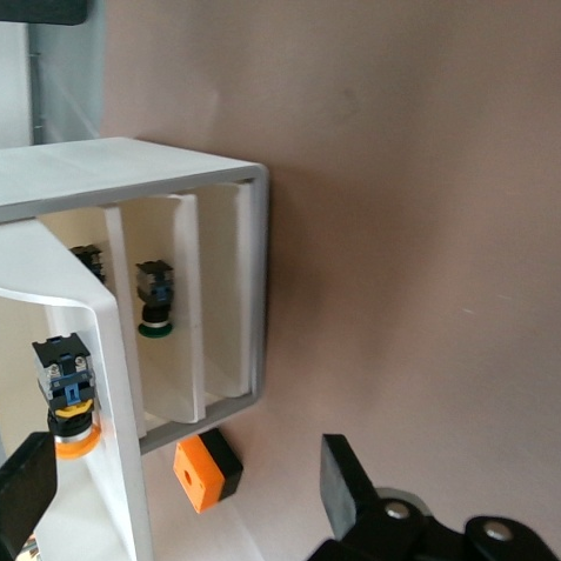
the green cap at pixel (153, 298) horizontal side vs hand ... left
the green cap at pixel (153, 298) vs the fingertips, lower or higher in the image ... higher
